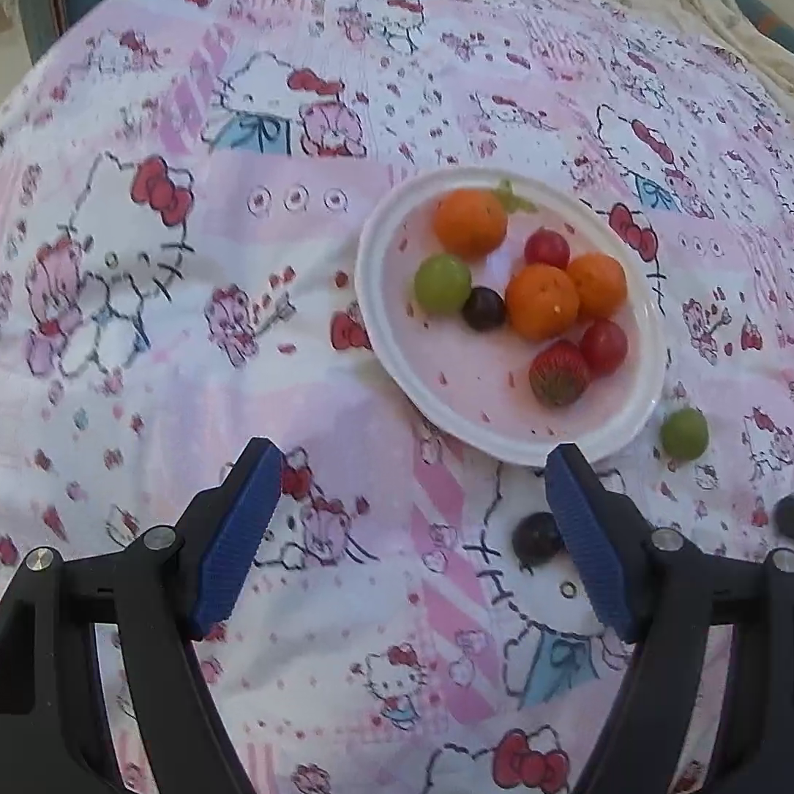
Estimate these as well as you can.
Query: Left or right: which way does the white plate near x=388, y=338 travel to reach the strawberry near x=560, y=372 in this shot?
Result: right
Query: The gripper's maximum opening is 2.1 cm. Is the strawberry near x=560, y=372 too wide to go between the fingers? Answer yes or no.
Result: yes
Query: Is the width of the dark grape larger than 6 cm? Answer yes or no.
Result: no
